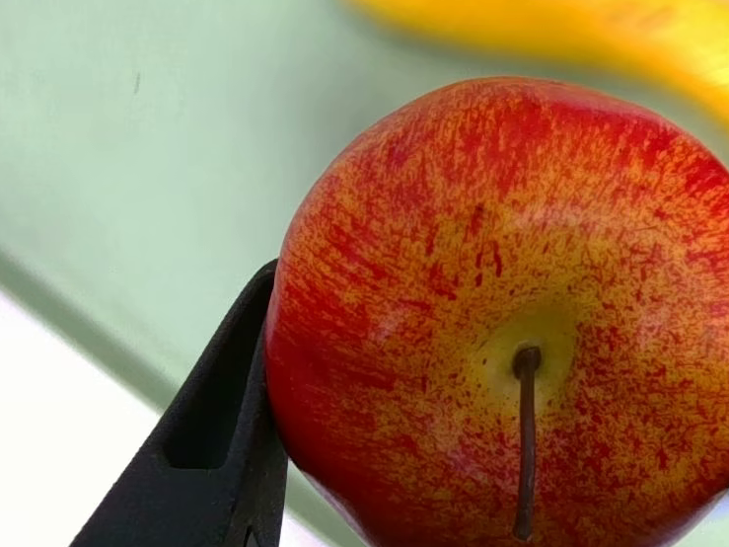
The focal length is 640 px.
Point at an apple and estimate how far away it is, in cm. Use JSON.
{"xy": [525, 340], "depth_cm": 7.7}
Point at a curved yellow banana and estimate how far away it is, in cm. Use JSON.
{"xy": [569, 4], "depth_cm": 18.2}
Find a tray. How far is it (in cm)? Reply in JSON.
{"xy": [96, 98], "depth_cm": 22.7}
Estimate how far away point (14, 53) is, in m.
0.226
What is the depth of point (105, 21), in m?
0.224
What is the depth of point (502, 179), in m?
0.073
